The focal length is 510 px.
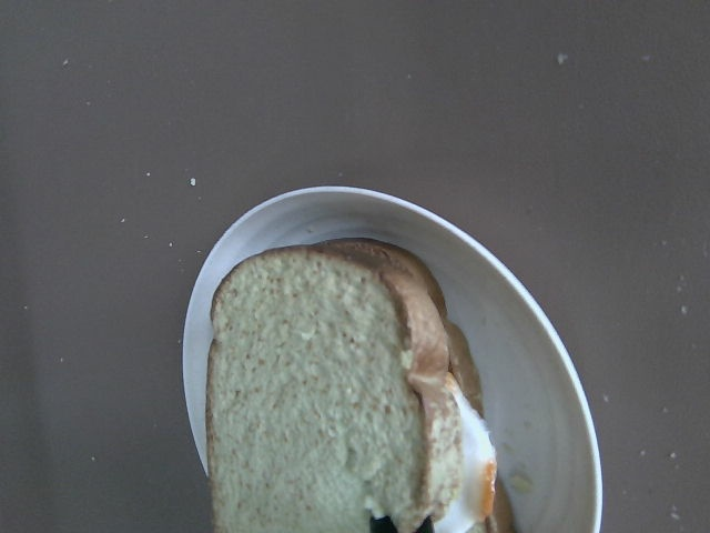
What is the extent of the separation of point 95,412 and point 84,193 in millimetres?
163

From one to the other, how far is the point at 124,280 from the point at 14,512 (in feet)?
1.134

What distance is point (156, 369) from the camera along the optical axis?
328 mm

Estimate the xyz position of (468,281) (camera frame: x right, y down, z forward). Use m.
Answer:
(0.041, 0.006, 0.188)

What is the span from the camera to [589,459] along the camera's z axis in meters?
0.170

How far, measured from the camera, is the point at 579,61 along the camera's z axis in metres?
0.165

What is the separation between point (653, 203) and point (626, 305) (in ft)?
0.112

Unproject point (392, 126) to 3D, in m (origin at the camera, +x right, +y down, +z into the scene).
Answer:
(0.014, -0.056, 0.206)

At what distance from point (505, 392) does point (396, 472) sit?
2.34 inches

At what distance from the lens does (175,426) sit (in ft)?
1.073

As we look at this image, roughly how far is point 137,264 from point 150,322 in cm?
3.7

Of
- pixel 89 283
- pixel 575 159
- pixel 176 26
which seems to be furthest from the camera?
pixel 89 283

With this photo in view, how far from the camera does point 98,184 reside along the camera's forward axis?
333mm

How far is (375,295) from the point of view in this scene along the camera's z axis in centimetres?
15.2

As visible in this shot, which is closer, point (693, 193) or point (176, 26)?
point (693, 193)

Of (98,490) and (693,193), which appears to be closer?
(693,193)

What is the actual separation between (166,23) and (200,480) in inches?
10.56

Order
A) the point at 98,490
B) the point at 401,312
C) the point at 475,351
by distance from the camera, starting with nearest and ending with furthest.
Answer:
the point at 401,312 → the point at 475,351 → the point at 98,490

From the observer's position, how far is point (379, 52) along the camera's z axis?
0.204m

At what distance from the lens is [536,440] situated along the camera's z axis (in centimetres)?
18.5

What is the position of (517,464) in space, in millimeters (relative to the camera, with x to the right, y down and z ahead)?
(60, 74, 191)

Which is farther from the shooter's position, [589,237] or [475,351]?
[475,351]

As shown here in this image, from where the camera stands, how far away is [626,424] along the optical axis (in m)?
0.175
